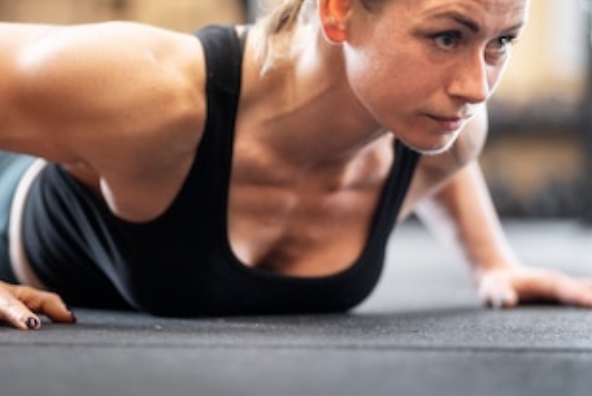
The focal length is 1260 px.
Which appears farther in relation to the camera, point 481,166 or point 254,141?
point 481,166

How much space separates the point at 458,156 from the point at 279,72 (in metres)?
0.33

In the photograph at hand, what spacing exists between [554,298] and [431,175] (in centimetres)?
24

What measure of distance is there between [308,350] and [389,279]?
128cm

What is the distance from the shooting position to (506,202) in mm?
6268

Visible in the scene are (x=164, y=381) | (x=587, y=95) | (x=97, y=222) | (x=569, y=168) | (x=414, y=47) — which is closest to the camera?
(x=164, y=381)

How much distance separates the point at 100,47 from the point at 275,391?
24.5 inches

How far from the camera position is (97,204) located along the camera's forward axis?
64.0 inches

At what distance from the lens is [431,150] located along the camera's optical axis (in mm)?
1448

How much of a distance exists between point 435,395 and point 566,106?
5976 mm

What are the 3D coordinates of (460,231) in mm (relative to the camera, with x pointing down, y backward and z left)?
(51, -1944, -251)

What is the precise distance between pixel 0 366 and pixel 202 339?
251mm

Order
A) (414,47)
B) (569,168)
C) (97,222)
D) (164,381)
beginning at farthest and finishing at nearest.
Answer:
(569,168), (97,222), (414,47), (164,381)

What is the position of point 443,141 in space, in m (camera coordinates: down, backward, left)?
(-0.06, -1.42, -0.16)

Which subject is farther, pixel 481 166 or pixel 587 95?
pixel 481 166

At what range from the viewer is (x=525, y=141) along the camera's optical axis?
22.7ft

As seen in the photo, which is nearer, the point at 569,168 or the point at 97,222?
the point at 97,222

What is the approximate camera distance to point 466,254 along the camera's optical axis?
1951mm

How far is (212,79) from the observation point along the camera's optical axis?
4.92 ft

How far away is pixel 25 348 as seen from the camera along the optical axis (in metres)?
1.14

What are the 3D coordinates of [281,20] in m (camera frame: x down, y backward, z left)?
(-0.22, -1.58, 0.02)

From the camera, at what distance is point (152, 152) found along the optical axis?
1471 mm

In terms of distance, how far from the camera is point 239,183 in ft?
5.19
